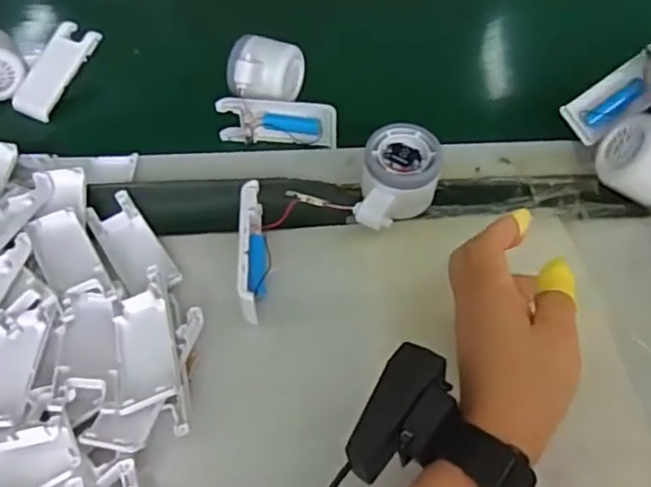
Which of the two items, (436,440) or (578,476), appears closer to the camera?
(436,440)

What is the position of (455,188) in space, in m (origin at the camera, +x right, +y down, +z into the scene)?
(0.108, -0.046, 0.509)

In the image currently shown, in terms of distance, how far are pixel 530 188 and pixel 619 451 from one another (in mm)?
215

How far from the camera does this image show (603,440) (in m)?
0.381

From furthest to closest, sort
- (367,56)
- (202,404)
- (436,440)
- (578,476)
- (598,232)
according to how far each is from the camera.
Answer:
1. (367,56)
2. (598,232)
3. (202,404)
4. (578,476)
5. (436,440)

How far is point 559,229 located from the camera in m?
0.470

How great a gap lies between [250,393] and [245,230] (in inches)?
4.50

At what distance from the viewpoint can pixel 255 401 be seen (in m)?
0.417

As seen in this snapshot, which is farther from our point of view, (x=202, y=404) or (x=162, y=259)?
(x=162, y=259)

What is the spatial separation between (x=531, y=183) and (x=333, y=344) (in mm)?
215

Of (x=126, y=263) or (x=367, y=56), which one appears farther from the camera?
(x=367, y=56)

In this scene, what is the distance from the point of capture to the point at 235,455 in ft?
1.304

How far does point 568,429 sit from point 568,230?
0.507ft

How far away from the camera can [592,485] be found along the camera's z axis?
1.194 ft

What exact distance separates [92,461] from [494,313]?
257 millimetres

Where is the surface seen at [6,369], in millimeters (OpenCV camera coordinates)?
(-211, 83, 408)

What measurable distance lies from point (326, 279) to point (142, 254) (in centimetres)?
14.3

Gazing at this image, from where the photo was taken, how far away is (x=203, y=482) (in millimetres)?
384

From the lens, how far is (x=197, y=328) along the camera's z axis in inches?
16.53

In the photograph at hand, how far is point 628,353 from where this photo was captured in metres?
0.419

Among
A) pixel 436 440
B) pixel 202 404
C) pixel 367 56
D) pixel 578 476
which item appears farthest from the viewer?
pixel 367 56

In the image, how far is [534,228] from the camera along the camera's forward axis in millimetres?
477

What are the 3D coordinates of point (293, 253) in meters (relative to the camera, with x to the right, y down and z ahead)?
(-0.024, 0.008, 0.458)
